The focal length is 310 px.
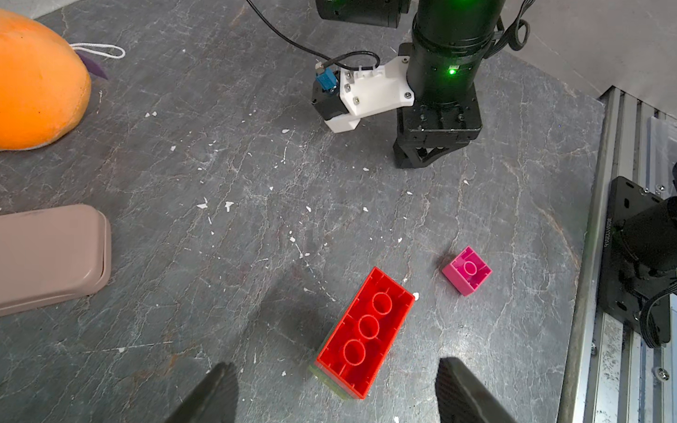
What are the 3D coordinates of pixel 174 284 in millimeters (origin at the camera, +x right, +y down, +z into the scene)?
(-140, 58, 268)

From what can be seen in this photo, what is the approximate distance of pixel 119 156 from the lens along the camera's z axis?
31.3 cm

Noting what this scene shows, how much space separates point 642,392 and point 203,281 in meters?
0.41

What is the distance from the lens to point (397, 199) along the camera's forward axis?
13.83 inches

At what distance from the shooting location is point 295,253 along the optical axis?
0.30 m

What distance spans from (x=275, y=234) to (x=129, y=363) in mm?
145

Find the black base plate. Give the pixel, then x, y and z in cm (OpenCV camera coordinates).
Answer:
(620, 212), at (35.0, 0.1, 38.9)

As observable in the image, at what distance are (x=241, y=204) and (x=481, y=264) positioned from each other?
0.795 ft

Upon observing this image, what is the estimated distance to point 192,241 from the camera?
0.943 feet

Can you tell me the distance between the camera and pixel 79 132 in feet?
1.04

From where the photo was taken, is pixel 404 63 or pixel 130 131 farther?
pixel 130 131

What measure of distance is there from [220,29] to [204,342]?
0.38 meters

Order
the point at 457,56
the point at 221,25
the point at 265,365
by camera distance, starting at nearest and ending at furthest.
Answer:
1. the point at 457,56
2. the point at 265,365
3. the point at 221,25

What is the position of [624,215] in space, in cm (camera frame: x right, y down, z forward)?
(35.3, 0.4, 38.8)

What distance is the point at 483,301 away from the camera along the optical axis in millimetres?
312

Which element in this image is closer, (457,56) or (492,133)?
(457,56)

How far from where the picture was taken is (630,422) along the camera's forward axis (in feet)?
0.93

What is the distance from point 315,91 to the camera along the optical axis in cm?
29.6
